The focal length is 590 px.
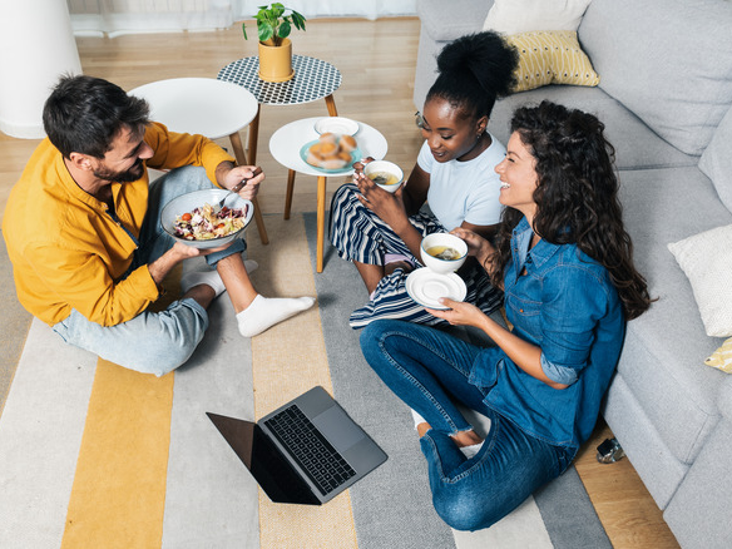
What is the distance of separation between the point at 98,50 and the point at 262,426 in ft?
10.5

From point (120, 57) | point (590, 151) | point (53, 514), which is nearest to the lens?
point (590, 151)

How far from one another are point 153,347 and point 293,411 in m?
0.46

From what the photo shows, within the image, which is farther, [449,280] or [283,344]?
[283,344]

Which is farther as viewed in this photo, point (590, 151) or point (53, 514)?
point (53, 514)

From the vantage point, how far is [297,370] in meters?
1.89

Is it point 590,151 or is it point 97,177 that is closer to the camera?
point 590,151

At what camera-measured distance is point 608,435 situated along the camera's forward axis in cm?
176

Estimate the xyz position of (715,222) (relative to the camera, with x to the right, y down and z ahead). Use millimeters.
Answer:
(1062, -158, 1834)

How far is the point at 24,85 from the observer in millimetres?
2822

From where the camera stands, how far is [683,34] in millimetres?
2123

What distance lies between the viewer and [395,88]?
3556 mm

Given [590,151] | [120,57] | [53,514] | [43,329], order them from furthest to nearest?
[120,57] > [43,329] > [53,514] > [590,151]

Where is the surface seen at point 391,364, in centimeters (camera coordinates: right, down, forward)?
(7, 25, 164)

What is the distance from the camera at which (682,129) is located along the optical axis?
2148 mm

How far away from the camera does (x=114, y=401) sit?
176 centimetres

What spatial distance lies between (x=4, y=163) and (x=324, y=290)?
176 cm

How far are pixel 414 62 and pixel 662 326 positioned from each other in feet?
9.46

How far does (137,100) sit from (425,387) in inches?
42.7

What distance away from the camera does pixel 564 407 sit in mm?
1451

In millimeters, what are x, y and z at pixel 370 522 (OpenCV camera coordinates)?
(11, 637, 1516)

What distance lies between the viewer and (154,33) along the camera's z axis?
4.11m

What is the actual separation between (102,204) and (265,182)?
3.84 ft
